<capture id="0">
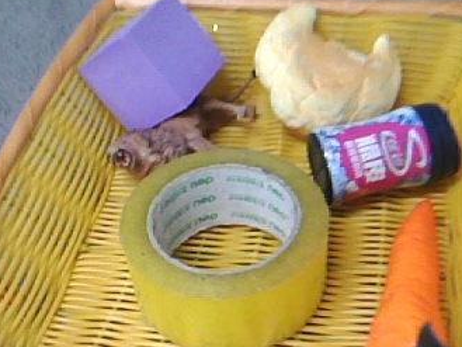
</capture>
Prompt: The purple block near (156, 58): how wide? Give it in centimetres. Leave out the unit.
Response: 8.3

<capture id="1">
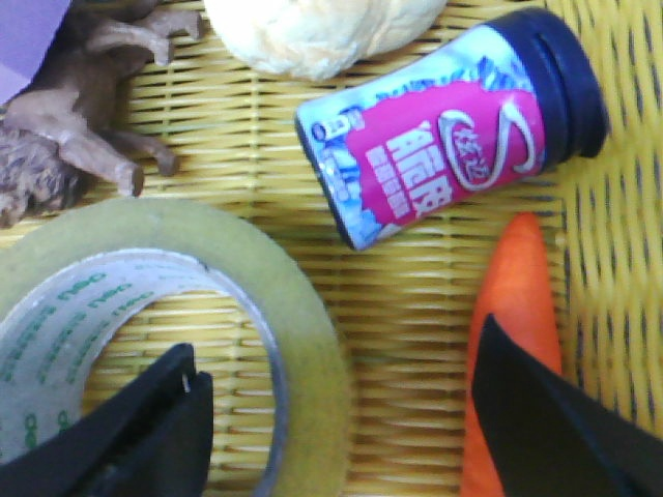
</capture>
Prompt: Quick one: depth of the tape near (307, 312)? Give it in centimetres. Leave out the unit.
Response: 12.8

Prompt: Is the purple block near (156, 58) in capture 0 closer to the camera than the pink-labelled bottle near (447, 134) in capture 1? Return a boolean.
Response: false

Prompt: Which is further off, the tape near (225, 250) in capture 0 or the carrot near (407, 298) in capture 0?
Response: tape

